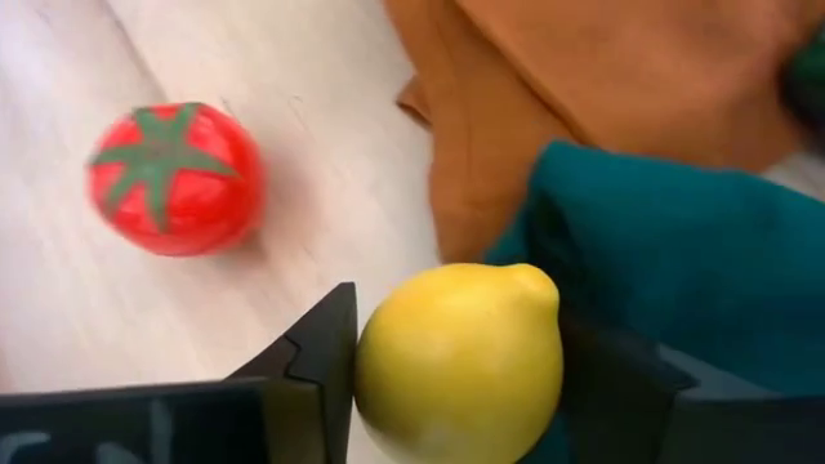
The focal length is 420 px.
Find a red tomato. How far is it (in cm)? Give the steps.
Position in the image: (174, 177)
Opposite edges: (176, 103), (176, 255)
Span in pixels = 255 - 103 = 152 px
Real span ≈ 5.0 cm
Depth = focal length * real span / span in pixels = 420 * 5.0 / 152 = 13.8 cm
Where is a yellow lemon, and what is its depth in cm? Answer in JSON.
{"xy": [459, 364], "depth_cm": 7.7}
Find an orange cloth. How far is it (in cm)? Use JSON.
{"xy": [580, 90], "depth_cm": 11.4}
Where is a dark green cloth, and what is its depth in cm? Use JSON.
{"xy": [670, 232], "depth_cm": 9.2}
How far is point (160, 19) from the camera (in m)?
0.203
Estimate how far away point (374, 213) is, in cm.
16.2
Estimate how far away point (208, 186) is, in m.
0.130
